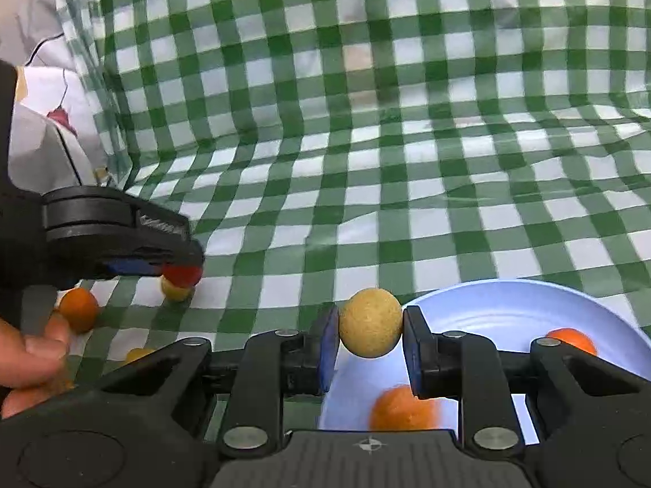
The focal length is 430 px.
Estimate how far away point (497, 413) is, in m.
0.064
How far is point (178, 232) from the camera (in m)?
0.176
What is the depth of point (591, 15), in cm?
43.4
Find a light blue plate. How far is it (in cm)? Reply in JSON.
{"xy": [512, 312], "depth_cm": 26.1}
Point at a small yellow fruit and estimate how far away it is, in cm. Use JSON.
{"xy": [370, 317], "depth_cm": 13.2}
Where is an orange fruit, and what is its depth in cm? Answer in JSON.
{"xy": [398, 409], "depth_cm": 19.5}
